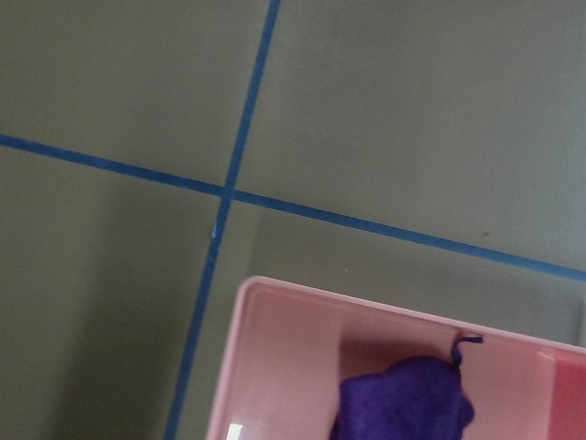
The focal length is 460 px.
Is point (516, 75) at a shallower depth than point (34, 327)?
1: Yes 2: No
2
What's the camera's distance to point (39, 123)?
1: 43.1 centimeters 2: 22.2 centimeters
1
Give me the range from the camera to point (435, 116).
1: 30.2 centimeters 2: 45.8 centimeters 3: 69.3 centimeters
2
